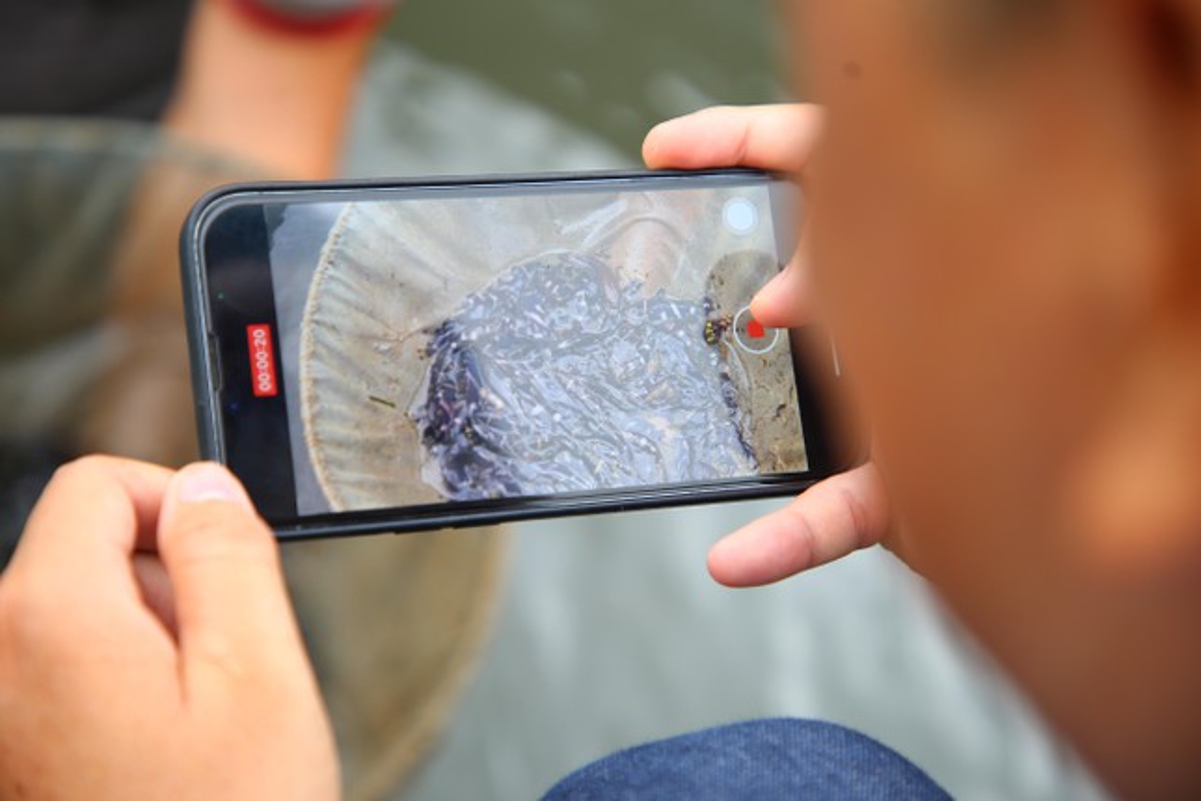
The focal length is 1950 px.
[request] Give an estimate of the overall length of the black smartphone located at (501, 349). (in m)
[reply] 0.142
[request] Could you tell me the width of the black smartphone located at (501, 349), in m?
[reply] 0.076
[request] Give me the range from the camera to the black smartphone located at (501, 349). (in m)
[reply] 0.438
